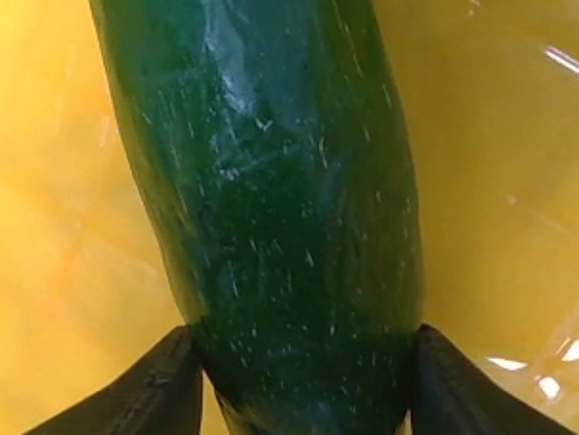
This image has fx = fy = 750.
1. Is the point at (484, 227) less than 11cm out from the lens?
nope
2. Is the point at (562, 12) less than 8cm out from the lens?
nope
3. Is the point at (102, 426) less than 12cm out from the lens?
yep
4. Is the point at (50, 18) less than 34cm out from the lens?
yep
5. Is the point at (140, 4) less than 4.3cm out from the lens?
nope
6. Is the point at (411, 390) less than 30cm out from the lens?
yep
